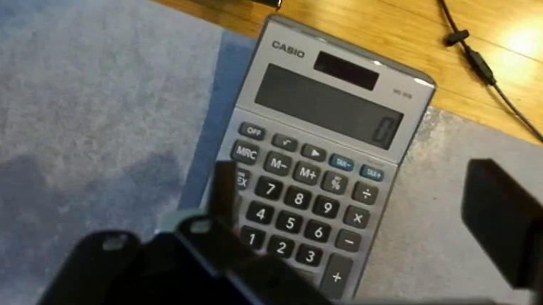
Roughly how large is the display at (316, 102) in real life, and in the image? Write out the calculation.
Physical size ≈ 8.2 cm
Edges: (261, 82), (395, 132)
Size in the image = √((395 − 261)² + (132 − 82)²) = 143 px
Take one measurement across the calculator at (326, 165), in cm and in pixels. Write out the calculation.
Physical size ≈ 9.9 cm
Edges: (228, 126), (390, 190)
Size in the image = √((390 − 228)² + (190 − 126)²) = 174 px
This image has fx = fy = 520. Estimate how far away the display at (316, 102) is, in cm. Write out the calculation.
Distance = focal length × physical size ÷ size in the image = 520 × 8.2 ÷ 143 = 29.8 cm
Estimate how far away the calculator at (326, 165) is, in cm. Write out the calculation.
Distance = focal length × physical size ÷ size in the image = 520 × 9.9 ÷ 174 = 29.6 cm
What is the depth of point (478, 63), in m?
1.227
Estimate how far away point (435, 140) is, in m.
0.322
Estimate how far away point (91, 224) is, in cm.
27.6
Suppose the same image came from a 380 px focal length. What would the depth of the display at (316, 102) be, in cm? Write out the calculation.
Distance = focal length × physical size ÷ size in the image = 380 × 8.2 ÷ 143 = 21.8 cm
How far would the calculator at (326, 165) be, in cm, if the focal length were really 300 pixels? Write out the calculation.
Distance = focal length × physical size ÷ size in the image = 300 × 9.9 ÷ 174 = 17.1 cm
